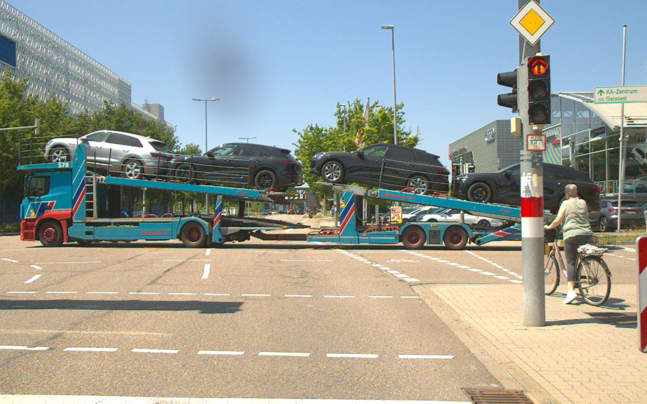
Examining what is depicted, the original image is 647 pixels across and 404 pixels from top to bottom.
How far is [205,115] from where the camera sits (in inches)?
2090

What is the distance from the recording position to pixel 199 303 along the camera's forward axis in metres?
9.44

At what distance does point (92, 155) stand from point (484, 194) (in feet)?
45.1

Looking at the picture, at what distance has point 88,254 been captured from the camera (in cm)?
1892

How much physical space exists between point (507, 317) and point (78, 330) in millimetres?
5397

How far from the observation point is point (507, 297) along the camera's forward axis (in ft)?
32.5

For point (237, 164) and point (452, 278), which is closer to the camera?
point (452, 278)

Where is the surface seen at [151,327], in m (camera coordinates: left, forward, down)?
(2.08, 7.65, 1.45)

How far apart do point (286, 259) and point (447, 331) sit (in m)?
9.62

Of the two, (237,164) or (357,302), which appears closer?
(357,302)

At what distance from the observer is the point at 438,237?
2034 centimetres

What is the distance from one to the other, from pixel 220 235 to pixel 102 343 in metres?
14.8

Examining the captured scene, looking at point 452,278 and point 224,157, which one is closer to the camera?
point 452,278

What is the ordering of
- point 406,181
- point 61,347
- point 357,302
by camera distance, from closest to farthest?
point 61,347 < point 357,302 < point 406,181

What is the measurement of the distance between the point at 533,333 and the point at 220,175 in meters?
15.9

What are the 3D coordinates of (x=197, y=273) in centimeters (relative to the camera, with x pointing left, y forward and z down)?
(273, 1363, 147)

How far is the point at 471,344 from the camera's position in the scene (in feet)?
22.8

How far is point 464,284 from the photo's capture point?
460 inches

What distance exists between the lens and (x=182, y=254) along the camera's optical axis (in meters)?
19.1

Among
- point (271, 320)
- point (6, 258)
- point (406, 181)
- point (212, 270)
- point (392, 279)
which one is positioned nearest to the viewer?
point (271, 320)

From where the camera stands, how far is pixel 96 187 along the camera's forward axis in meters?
22.5

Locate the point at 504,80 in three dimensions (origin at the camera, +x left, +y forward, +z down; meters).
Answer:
(-2.40, 8.27, -1.54)

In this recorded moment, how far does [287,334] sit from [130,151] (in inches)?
664
